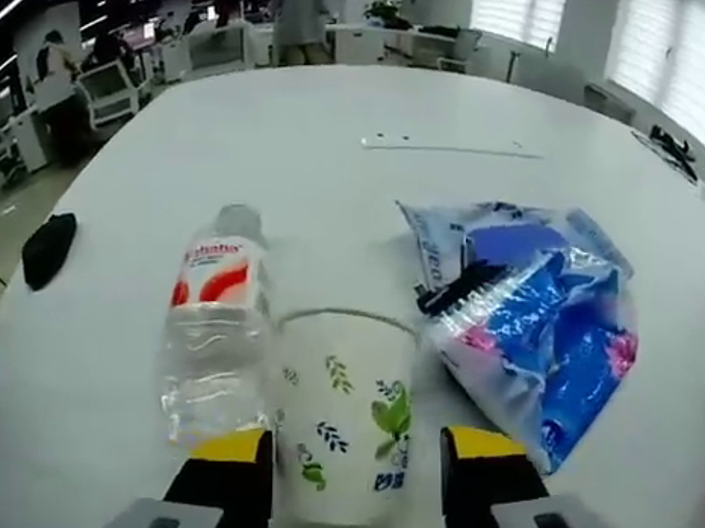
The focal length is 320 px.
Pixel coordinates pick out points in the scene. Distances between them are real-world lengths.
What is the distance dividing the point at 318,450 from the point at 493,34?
442.5cm

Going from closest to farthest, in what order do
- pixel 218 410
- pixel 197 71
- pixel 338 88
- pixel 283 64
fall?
pixel 218 410
pixel 338 88
pixel 197 71
pixel 283 64

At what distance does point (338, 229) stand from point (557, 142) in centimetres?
51.6

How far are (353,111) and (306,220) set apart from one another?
30.0 centimetres

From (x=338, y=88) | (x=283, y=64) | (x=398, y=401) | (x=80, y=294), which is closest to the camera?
(x=398, y=401)

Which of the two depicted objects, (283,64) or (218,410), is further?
(283,64)

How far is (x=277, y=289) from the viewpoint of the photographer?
0.717 ft

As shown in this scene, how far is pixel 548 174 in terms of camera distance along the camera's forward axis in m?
0.385

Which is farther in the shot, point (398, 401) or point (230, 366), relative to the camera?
point (230, 366)

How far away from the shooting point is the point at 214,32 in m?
1.513

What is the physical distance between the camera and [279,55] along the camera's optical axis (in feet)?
7.541

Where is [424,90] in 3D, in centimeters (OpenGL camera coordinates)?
(15.8, 39.2, -63.0)

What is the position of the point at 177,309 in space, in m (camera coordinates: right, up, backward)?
(-0.085, -0.021, -0.138)

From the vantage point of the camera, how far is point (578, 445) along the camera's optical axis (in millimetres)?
139

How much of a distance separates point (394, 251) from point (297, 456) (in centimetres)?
18.2

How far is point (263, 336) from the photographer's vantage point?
15.2 centimetres

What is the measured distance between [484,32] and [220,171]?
437.5 cm

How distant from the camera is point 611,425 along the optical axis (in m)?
0.145

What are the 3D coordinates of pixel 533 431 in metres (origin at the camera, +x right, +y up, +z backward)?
(0.086, -0.077, -0.118)

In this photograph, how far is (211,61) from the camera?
1.666 metres

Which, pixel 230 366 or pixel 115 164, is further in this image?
pixel 115 164

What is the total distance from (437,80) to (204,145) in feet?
2.048

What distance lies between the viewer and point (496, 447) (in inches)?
3.14
